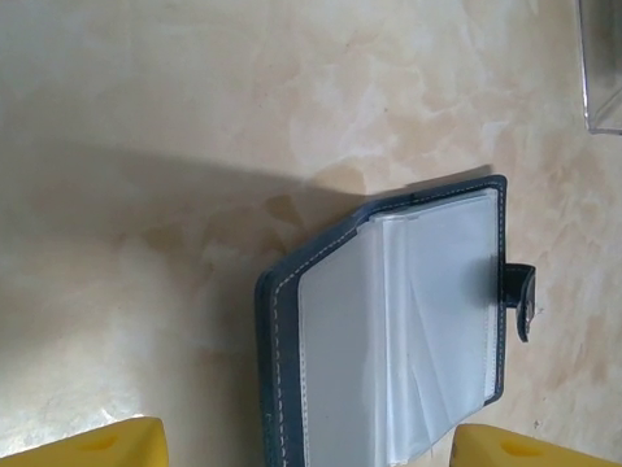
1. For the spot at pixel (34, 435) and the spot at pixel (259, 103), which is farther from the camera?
the spot at pixel (259, 103)
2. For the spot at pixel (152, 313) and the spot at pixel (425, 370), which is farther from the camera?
the spot at pixel (425, 370)
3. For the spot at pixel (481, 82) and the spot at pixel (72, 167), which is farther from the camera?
the spot at pixel (481, 82)
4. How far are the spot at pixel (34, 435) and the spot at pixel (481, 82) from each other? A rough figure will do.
~8in
